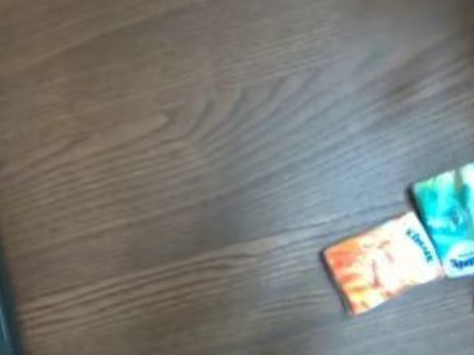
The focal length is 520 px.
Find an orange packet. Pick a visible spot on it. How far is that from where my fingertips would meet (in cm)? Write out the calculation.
Where the fingertips would meet: at (233, 348), depth ≈ 9.5 cm
Orange packet: at (381, 261), depth ≈ 37.4 cm
Forward = object depth - fingertip depth = 37.4 - 9.5 = 27.9 cm
Right of the fingertips ≈ 10.4 cm
Down from the fingertips ≈ 3.6 cm
Total distance = √(forward² + right² + down²) = √(27.9² + 10.4² + 3.6²) = 30.0 cm
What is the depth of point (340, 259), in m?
0.38
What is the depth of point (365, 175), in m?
0.42
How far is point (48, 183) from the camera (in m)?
0.44
